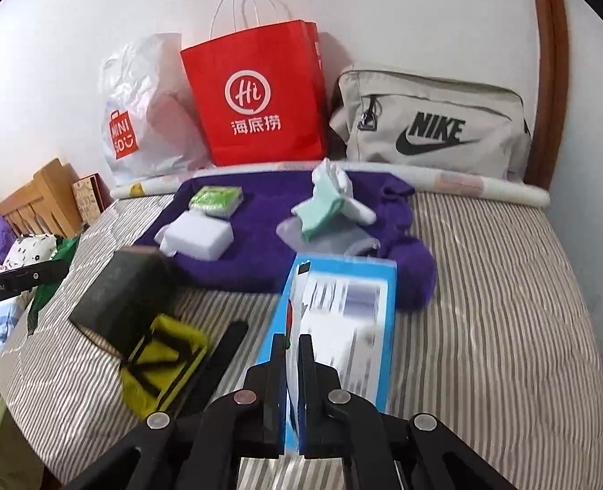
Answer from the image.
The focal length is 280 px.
- more distant of the surface at (184, 374) / the surface at (136, 219): surface at (136, 219)
- the surface at (381, 230) depth estimate (centimetres): 32.8
- camera range to the surface at (453, 151) (centimetres): 36.9
- the surface at (390, 290) observed depth (centimetres): 20.1
- depth reading for the surface at (318, 200) (centimetres): 34.3
